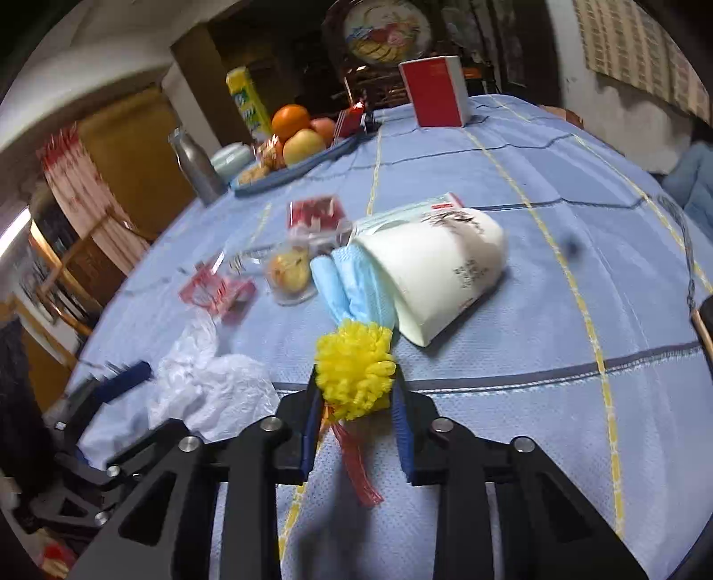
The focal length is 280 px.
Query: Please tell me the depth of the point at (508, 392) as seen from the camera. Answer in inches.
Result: 4.6 in
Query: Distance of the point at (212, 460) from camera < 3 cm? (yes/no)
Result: No
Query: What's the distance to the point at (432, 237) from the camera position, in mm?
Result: 148 mm
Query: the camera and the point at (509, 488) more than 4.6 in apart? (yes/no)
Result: No
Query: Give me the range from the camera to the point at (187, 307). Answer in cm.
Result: 26.8 cm
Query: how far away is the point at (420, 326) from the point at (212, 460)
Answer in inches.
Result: 4.3 in
